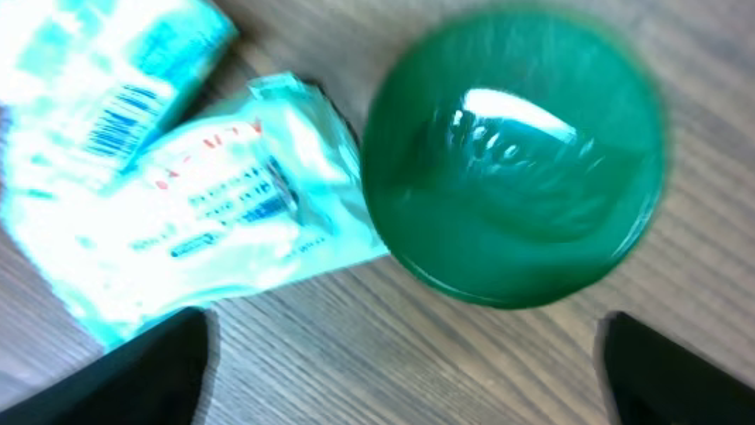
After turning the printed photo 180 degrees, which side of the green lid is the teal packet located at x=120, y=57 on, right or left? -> right
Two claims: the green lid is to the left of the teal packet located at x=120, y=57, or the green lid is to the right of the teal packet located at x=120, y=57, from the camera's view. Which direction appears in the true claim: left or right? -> right
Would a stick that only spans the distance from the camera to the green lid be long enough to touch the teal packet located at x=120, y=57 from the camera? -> no
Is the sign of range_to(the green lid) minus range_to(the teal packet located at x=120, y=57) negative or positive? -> negative
